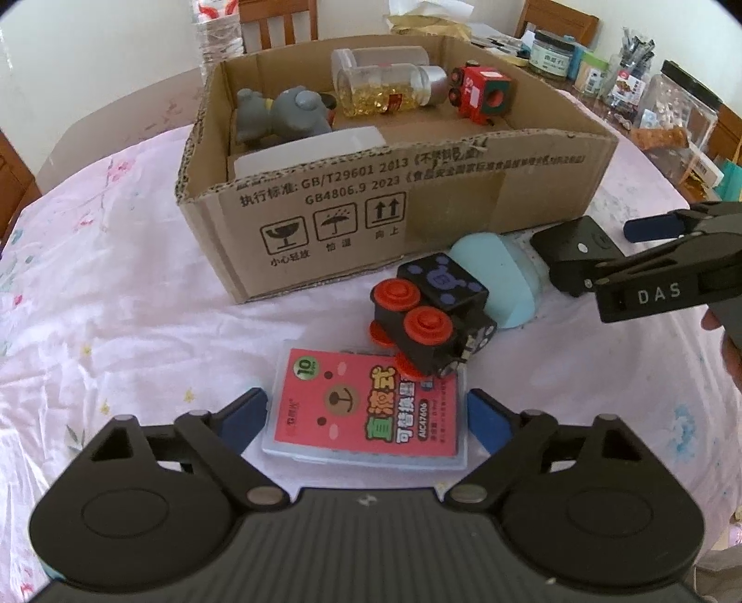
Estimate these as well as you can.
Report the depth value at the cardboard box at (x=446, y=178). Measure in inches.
Somewhere near 5.8 inches.
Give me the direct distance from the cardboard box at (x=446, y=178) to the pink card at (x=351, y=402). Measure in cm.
approx 10.9 centimeters
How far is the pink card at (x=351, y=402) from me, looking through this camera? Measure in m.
Depth: 0.143 meters.
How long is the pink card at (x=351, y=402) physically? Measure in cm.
About 7.6 centimeters.
